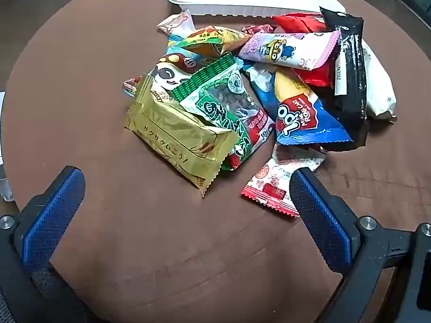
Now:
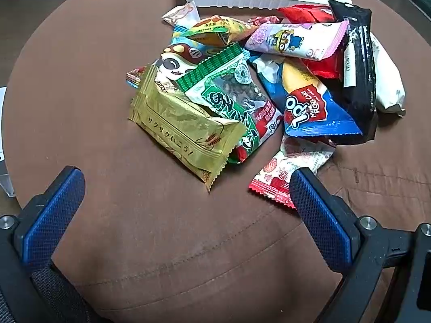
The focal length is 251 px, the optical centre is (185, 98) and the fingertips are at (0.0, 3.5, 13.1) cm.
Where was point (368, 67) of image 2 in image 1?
[359, 75]
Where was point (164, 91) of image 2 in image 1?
[159, 100]
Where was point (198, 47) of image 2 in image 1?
[192, 57]
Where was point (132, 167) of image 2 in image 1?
[128, 174]
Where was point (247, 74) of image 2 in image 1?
[240, 84]
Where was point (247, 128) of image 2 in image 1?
[240, 136]
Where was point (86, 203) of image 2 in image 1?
[85, 207]
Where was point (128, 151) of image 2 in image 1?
[124, 158]
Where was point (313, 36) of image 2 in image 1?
[305, 46]
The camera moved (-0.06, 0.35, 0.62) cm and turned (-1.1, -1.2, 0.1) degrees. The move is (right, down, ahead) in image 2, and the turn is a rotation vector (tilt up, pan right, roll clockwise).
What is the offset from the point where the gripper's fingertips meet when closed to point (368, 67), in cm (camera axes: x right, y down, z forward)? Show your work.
In image 1: (359, 75)
Lens distortion: too large to triangulate
Depth by eye ≈ 18.9 cm
Right of the camera ≈ 17.3 cm
Down from the camera ≈ -3.0 cm
From the fingertips = (right, down, depth) - fingertips = (17.3, -3.0, 18.9) - (0.0, 3.5, 13.1) = (17.3, -6.5, 5.8) cm
Between the fingers? no
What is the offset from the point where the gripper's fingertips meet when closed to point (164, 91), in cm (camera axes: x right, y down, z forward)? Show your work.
In image 1: (159, 100)
Lens distortion: small
Corrected for the turn = (159, 100) rotated by (1.1, 1.2, -0.1) degrees = (164, 95)
Disparity in y = 95 - 91 = 4 px, too small to triangulate
Depth by eye ≈ 19.3 cm
Right of the camera = (x - centre x) · depth / focal length = (164 - 185) · 19.3 / 251 = -1.6 cm
Down from the camera = (y - centre y) · depth / focal length = (91 - 98) · 19.3 / 251 = -0.5 cm
From the fingertips = (right, down, depth) - fingertips = (-1.6, -0.5, 19.3) - (0.0, 3.5, 13.1) = (-1.6, -4.0, 6.2) cm
Between the fingers? no
